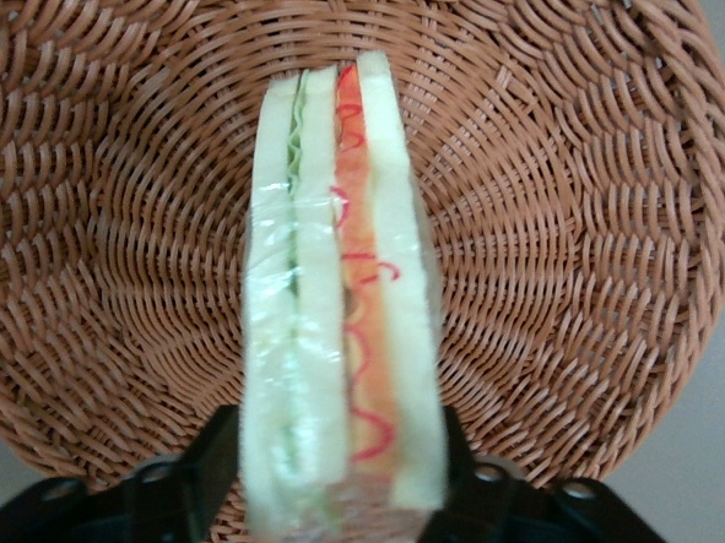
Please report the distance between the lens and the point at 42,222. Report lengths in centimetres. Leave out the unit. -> 19.2
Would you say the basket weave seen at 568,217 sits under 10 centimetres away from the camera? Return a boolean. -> false
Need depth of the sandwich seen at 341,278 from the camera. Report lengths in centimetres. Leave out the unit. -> 12.7
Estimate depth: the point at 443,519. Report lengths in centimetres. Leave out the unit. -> 8.9
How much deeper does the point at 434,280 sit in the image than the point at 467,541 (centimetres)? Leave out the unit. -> 5.9
